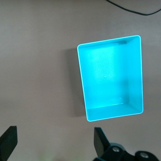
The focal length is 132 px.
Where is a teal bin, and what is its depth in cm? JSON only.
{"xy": [110, 78], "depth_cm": 61.8}
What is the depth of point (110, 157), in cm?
9.5
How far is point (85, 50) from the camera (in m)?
0.593
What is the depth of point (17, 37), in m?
0.583
